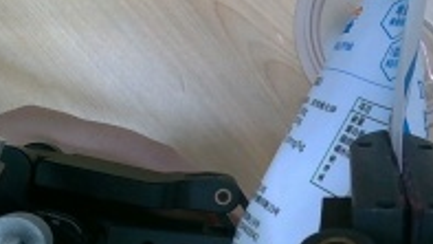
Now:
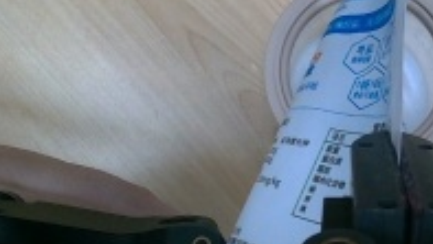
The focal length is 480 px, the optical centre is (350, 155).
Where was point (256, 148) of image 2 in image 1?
[280, 118]
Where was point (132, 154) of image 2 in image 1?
[159, 125]
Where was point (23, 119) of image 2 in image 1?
[51, 90]
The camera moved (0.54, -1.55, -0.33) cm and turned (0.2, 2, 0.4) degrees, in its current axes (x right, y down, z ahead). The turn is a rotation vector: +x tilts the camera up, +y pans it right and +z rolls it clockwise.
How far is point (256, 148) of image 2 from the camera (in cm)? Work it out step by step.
Match in image 1: (280, 118)
Lens distortion: small
Corrected for the turn = (280, 118) rotated by (-0.2, -2, -0.4) degrees = (263, 120)
Disparity in y = 120 - 148 = -28 px
Pixels from centre = 120 - 155 = -35 px
Depth = (focal length * move down - pixels from centre * move ahead) / disparity = (480 * (-1.55) - (-35) * (-0.33)) / (-28) = (-744 - 11.55) / (-28) = -755.55 / (-28) = 27.0 cm
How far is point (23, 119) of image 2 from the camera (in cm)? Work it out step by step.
Match in image 1: (51, 90)
Lens distortion: too large to triangulate
Depth: about 27.6 cm
